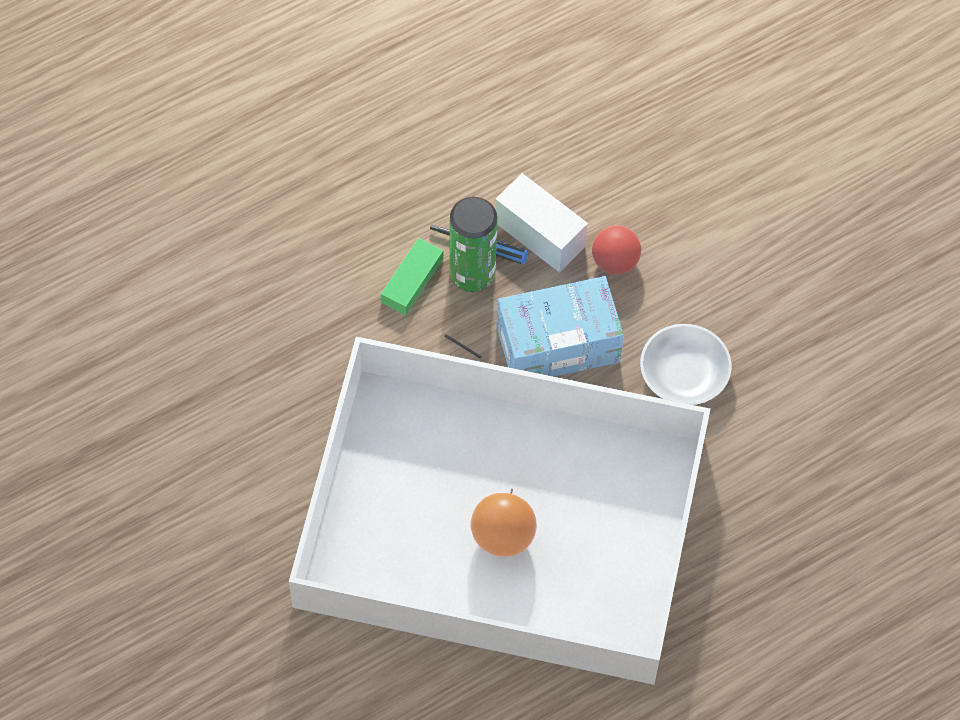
Input: From the camera, how far is the bowl at <686, 364>?
Output: 3.00m
Input: What distance separates the block at <412, 276> from the camera?
Output: 3.02m
Input: Any idea how far the block at <412, 276> is from the box at <561, 328>?
Output: 0.20m
